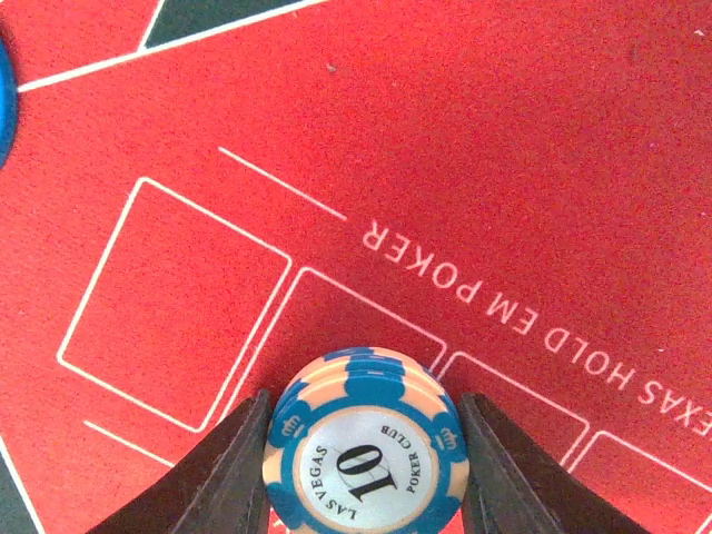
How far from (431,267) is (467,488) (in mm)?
44

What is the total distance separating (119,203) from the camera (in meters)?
0.088

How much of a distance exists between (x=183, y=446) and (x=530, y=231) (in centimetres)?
8.9

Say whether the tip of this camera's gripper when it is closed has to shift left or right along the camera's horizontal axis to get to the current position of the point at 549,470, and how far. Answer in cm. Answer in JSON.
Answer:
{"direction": "right", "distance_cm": 2.5}

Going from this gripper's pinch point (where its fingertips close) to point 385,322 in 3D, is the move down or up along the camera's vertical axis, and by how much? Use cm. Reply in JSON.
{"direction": "up", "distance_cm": 2.2}

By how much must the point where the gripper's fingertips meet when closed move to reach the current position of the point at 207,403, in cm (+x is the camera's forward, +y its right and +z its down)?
(0.0, -3.5, -0.4)

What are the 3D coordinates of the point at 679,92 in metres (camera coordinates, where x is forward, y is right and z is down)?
(0.083, 0.063, -0.034)

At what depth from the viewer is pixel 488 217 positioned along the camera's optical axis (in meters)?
0.088

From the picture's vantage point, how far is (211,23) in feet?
0.269

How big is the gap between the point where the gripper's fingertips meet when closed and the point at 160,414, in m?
0.045

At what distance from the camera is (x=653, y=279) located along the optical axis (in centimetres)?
8.9

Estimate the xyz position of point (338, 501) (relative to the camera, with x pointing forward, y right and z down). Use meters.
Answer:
(0.084, -0.002, 0.045)

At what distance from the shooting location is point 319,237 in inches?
3.50

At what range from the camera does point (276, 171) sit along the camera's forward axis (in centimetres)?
8.7

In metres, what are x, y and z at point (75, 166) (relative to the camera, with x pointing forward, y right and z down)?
(0.087, -0.056, -0.021)

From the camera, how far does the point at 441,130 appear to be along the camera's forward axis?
8.5 centimetres

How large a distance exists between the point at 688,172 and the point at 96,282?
0.403 feet

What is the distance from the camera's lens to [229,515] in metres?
0.068

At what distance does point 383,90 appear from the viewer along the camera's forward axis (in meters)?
0.084

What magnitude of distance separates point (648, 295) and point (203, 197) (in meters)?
0.094

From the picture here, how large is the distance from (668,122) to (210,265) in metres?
0.095

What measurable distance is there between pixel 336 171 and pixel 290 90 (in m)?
0.018
